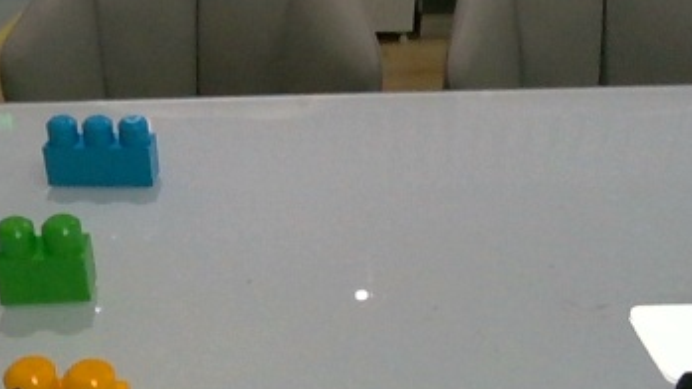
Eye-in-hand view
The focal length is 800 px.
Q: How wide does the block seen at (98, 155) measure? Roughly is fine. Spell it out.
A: Six centimetres.
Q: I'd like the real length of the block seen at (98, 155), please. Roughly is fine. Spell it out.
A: Ten centimetres.
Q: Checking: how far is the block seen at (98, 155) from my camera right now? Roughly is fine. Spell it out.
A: Sixty-nine centimetres.
